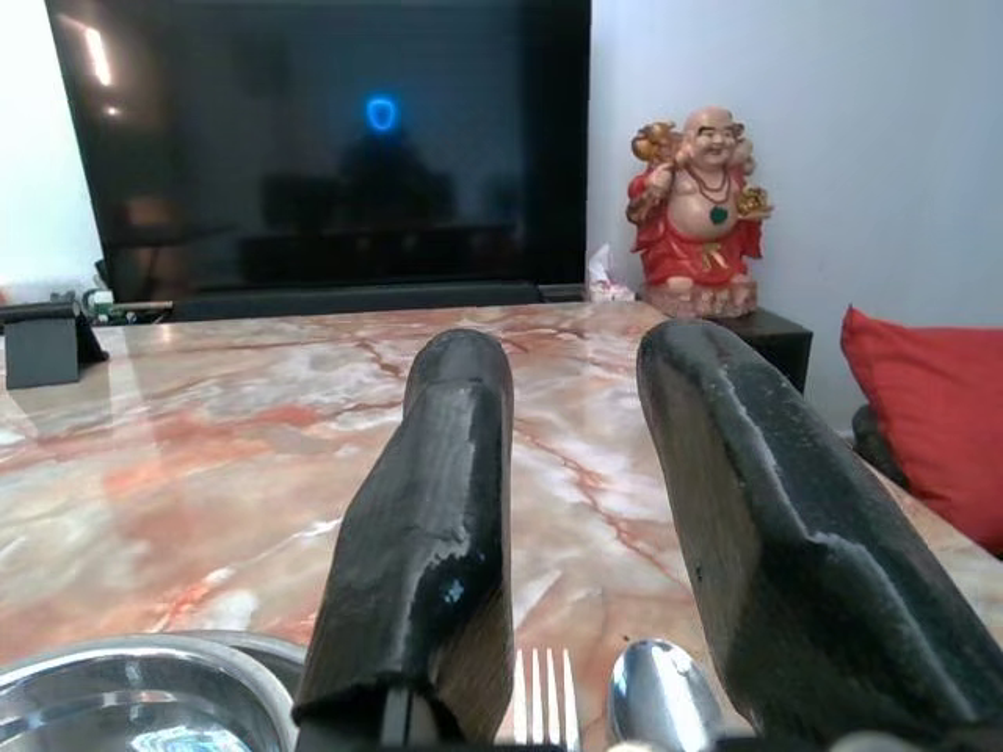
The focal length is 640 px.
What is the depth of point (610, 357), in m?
0.67
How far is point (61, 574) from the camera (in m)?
0.33
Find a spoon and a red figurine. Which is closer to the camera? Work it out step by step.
Spoon: pixel (659, 694), depth ~ 22.5 cm
Red figurine: pixel (695, 216), depth ~ 140.3 cm
Depths: 22.5 < 140.3
Closer: spoon
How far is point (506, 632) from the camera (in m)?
0.07
